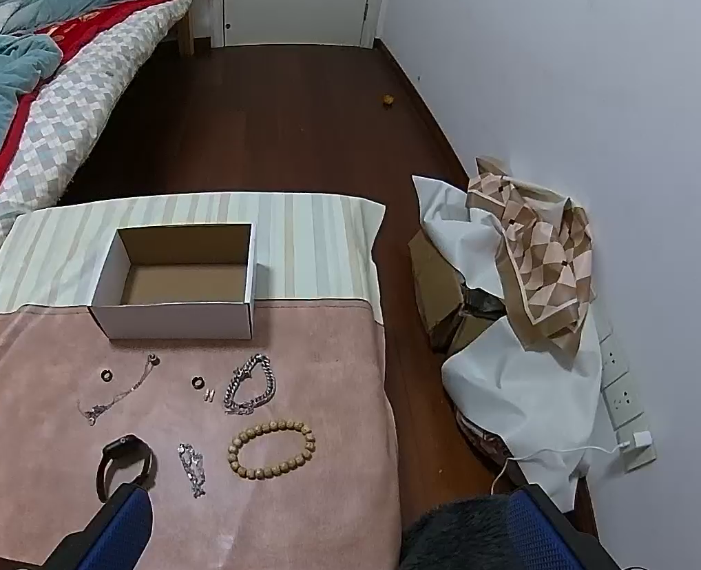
- What distance is the point at (406, 295) from the camera at?
- 44.2 inches
- The point at (368, 475) and the point at (350, 557): which one is nearer to the camera?
- The point at (350, 557)
- how about the point at (42, 221), is it farther than 50 inches from the camera
Reply YES or NO.
- NO
- the depth at the point at (404, 169)?
- 58.7 inches
